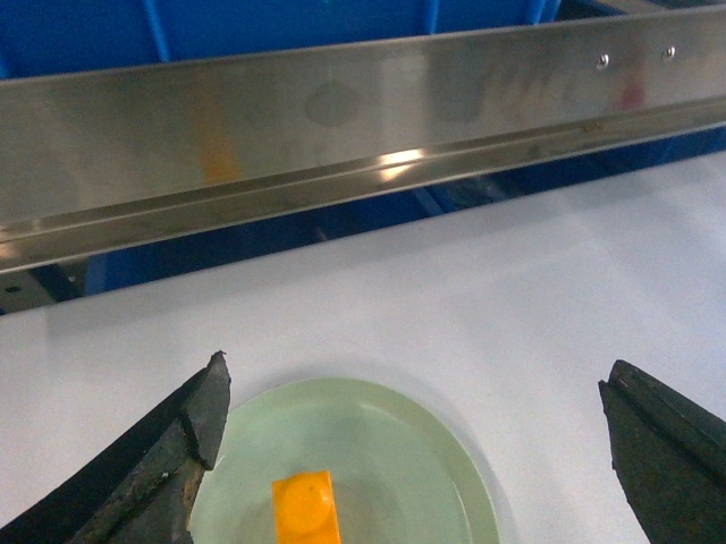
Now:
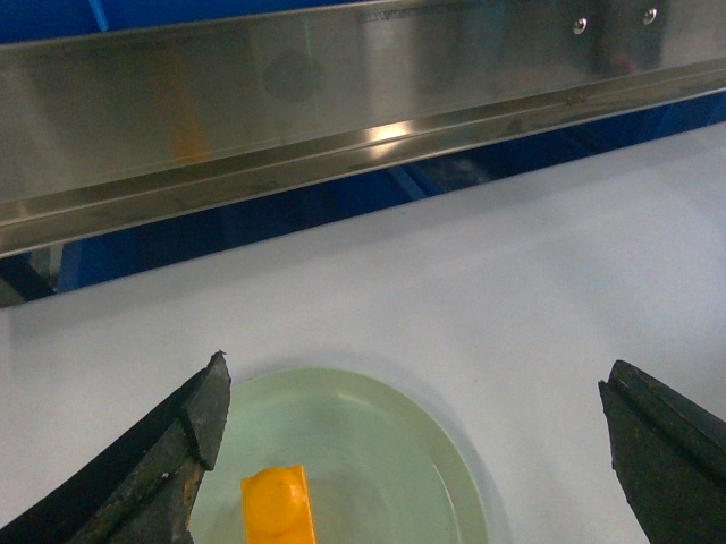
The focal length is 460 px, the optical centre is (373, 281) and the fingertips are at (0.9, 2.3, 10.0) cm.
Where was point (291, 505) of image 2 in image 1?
[320, 508]
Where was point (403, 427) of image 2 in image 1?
[419, 436]
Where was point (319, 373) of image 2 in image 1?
[340, 382]
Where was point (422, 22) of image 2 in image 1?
[454, 57]
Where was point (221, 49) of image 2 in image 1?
[266, 79]
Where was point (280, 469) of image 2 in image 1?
[310, 474]
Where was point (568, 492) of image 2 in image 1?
[573, 498]
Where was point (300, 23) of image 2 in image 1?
[342, 57]
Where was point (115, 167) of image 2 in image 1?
[142, 186]
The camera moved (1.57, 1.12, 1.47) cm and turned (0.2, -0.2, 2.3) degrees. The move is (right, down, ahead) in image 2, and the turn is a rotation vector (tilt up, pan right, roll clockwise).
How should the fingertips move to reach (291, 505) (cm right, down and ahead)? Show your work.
Same point in image 1: (320, 508)
Lens distortion: small
Corrected for the turn = (320, 508) rotated by (-0.2, 0.2, -2.3) degrees = (331, 512)
Parallax in x = 331 - 291 = 40 px
Pixels from centre = 331 - 373 = -42 px
Depth = (focal length * move right - pixels from centre * move ahead) / parallax = (460 * 1.57 - (-42) * 1.47) / 40 = (722.2 - (-61.74)) / 40 = 783.94 / 40 = 19.6 cm
Right of the camera ~ -3.5 cm
Down from the camera ~ 9.7 cm
From the fingertips = (right, down, depth) - fingertips = (-3.5, 9.7, 19.6) - (0.9, 2.3, 10.0) = (-4.4, 7.4, 9.6) cm
If I closed now, would that point be between the fingertips? no
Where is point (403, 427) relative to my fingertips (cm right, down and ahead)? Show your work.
Same point in image 1: (419, 436)
Lens distortion: small
Corrected for the turn = (419, 436) rotated by (-0.2, 0.2, -2.3) degrees = (427, 436)
Parallax in x = 427 - 403 = 24 px
Pixels from centre = 427 - 373 = 54 px
Depth = (focal length * move right - pixels from centre * move ahead) / parallax = (460 * 1.57 - 54 * 1.47) / 24 = (722.2 - 79.38) / 24 = 642.82 / 24 = 26.8 cm
Right of the camera = (x - centre x) * depth / focal length = (403 - 373) * 26.8 / 460 = 1.7 cm
Down from the camera = (y - centre y) * depth / focal length = (427 - 281) * 26.8 / 460 = 8.5 cm
From the fingertips = (right, down, depth) - fingertips = (1.7, 8.5, 26.8) - (0.9, 2.3, 10.0) = (0.8, 6.2, 16.8) cm
If I closed now, would that point be between the fingertips? no
